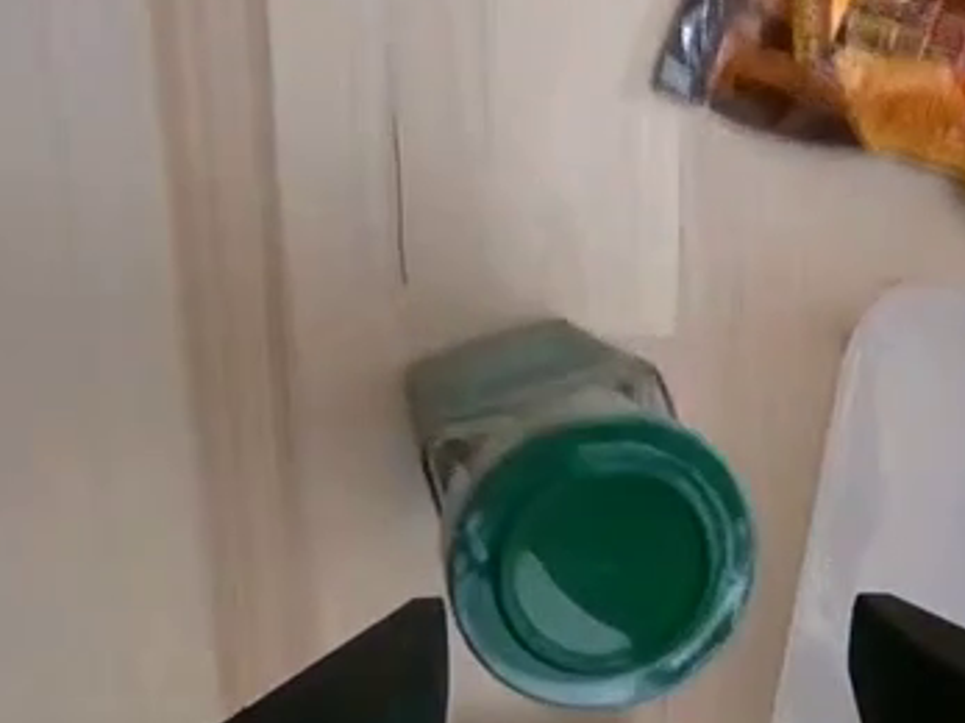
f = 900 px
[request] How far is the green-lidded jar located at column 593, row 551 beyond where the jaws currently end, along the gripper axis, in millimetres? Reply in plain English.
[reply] To be level with the green-lidded jar located at column 593, row 551, the gripper must still advance 15 millimetres.
